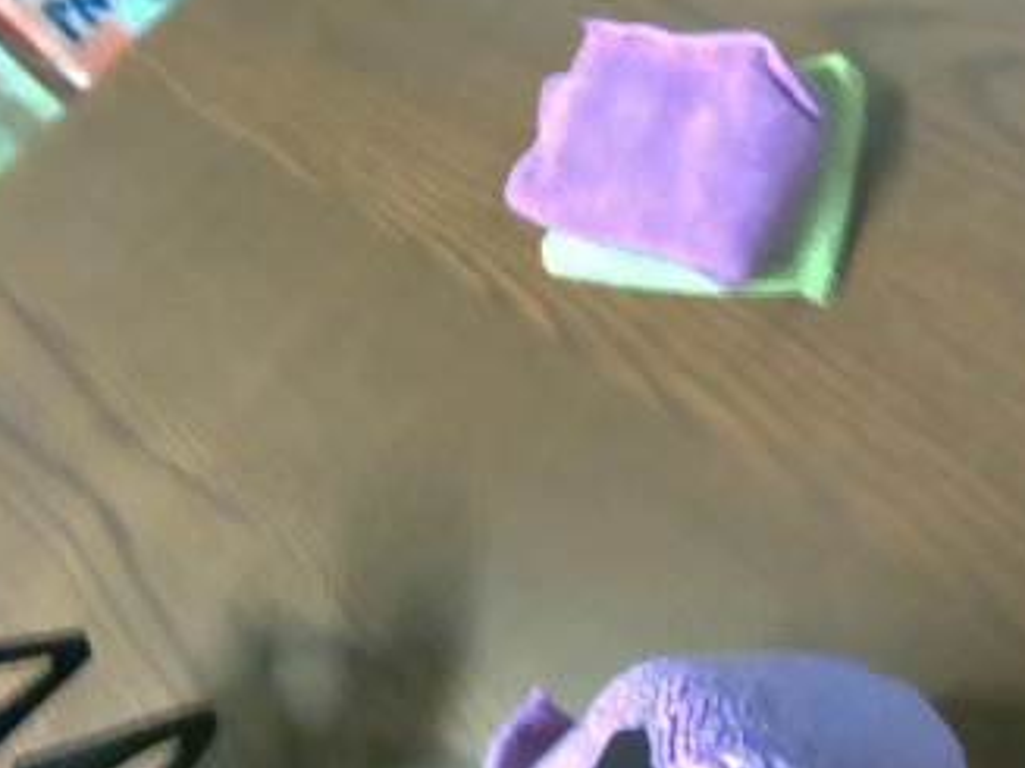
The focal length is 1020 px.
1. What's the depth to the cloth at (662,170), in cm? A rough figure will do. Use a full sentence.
The photo places the cloth at (662,170) at a depth of 50 centimetres.
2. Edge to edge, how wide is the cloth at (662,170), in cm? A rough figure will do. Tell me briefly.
The true width of the cloth at (662,170) is 11 centimetres.
